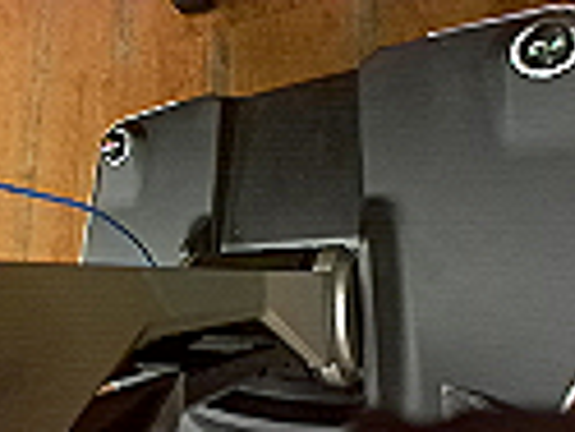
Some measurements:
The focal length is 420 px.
What's the camera's distance to the spot at pixel column 204, row 397 in millimeters?
The spot at pixel column 204, row 397 sits about 227 millimeters away.
How far off is the spot at pixel column 2, row 62 from whoever took this picture in millimeters?
1216 millimeters from the camera.
Relative to the camera, is the spot at pixel column 439, row 66 farther off than the spot at pixel column 144, row 126?
No.
